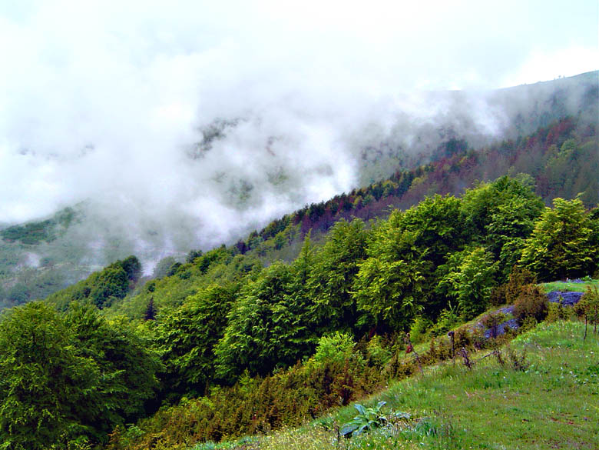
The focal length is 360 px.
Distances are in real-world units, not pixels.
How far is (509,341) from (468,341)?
1900 millimetres

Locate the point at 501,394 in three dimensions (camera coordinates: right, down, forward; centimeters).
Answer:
(559, 469, 997)

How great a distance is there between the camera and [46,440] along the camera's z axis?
21.0 meters

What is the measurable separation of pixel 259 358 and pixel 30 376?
724 inches

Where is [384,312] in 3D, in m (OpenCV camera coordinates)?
(7.54, 7.78, 31.94)

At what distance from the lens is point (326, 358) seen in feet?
75.3

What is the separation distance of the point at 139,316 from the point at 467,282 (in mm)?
67942

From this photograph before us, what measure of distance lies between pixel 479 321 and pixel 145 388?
2692 cm

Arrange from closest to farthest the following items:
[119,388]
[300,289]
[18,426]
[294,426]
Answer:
1. [294,426]
2. [18,426]
3. [119,388]
4. [300,289]

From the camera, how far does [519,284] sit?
2328cm

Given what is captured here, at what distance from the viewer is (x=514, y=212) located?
108 ft

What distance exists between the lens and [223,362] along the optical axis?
35.7 m

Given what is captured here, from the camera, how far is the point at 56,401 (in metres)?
22.0

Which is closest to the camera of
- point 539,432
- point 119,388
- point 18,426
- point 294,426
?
point 539,432

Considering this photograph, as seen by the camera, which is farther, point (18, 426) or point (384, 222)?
point (384, 222)

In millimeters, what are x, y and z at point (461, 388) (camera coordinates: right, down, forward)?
(4900, 4958, 10891)

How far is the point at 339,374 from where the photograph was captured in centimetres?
1688

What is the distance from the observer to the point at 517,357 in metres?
12.2

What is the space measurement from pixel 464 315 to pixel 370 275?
363 inches

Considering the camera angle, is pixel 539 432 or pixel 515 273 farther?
pixel 515 273

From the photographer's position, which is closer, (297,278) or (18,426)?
(18,426)

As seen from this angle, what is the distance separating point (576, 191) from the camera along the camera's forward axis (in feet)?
224

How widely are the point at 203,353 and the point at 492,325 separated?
2929cm
